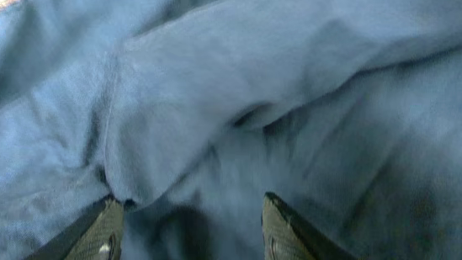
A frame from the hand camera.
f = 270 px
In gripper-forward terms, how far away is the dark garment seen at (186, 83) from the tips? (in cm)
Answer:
3.4
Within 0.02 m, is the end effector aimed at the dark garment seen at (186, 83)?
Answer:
No
